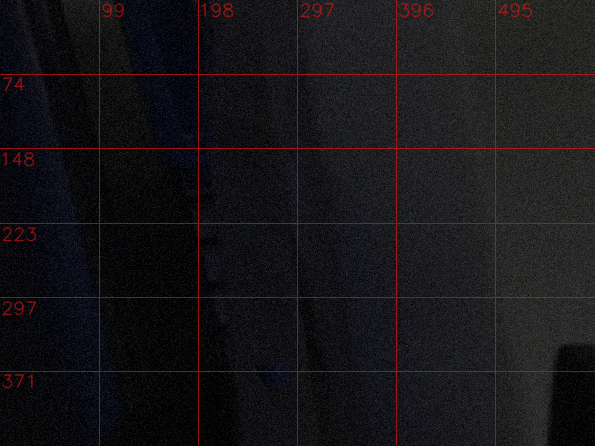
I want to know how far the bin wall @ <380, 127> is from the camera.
8.7 centimetres
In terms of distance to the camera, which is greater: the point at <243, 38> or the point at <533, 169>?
the point at <533, 169>
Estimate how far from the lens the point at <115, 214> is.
31.9 centimetres
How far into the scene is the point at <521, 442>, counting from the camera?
8.5 centimetres
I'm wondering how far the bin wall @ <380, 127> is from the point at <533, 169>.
25.2 centimetres
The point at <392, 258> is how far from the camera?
8.7 centimetres
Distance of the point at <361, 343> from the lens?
8.5 centimetres
